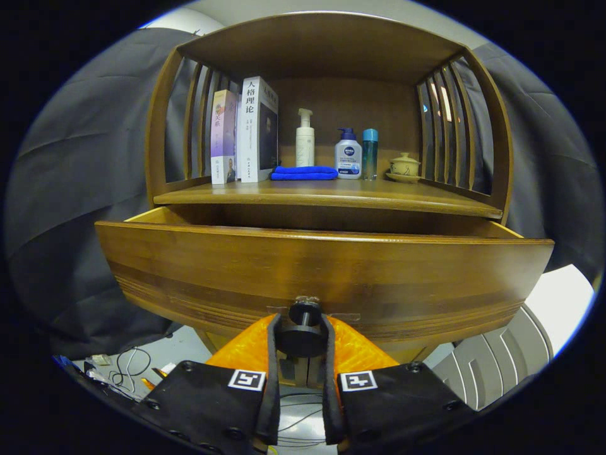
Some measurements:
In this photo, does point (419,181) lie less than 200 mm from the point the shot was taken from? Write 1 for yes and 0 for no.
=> 0
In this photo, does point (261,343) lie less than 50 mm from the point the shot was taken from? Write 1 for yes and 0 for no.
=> 0
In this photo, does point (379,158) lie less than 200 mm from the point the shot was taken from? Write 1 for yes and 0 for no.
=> 0
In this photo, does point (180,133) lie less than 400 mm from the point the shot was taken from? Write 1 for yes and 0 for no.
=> 0
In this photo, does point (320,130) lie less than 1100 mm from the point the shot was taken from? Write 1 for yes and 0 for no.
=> 1
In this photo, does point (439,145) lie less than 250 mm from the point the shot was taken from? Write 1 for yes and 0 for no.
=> 0
